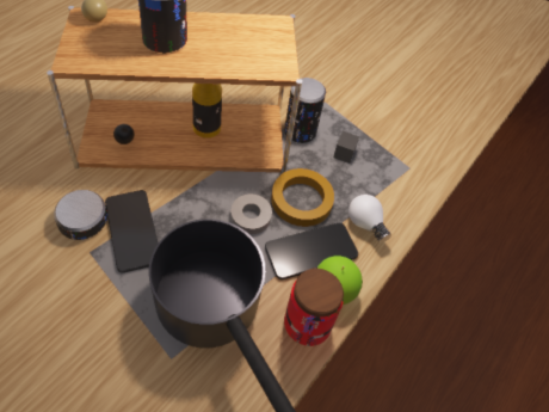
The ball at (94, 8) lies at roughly 86.6 centimeters from the camera.
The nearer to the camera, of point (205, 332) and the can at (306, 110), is point (205, 332).
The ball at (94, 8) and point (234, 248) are 45.4 centimeters apart.
